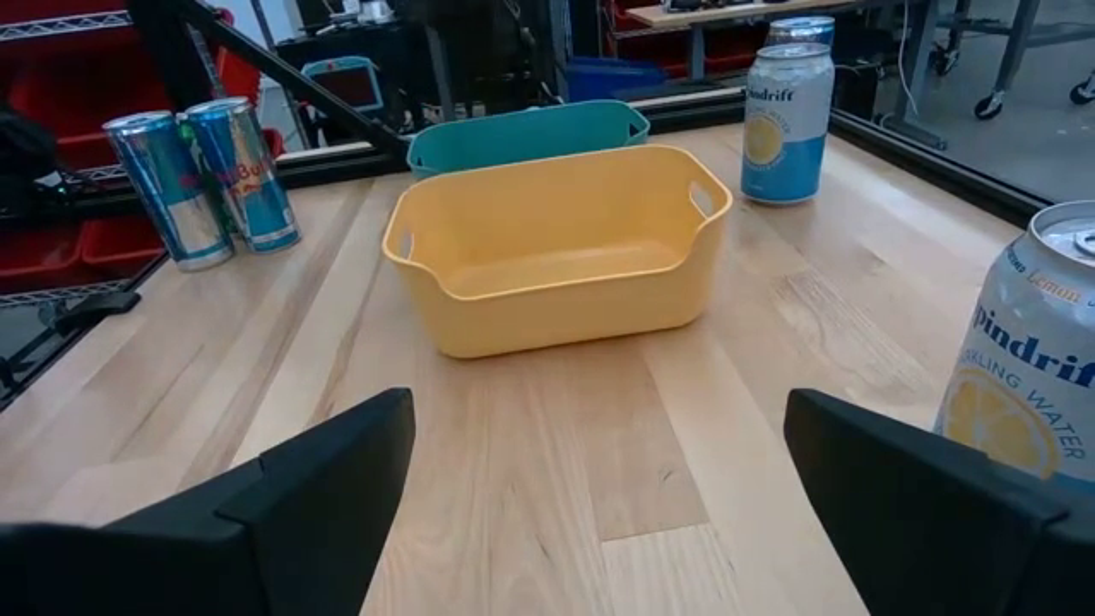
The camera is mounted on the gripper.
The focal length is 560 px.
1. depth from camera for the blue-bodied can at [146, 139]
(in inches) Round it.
The distance between the lens and the blue-bodied can at [146, 139] is 18 inches.
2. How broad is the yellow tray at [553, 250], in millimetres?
Side to side, the width of the yellow tray at [553, 250] is about 175 millimetres.
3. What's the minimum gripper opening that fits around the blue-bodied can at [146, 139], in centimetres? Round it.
The blue-bodied can at [146, 139] has a width of 5 centimetres.
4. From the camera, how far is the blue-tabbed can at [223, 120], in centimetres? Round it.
In camera coordinates, the blue-tabbed can at [223, 120] has a depth of 47 centimetres.
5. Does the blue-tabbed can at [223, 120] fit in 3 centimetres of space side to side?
no
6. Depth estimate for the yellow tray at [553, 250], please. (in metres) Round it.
Seen from the camera, the yellow tray at [553, 250] lies at a depth of 0.44 metres.
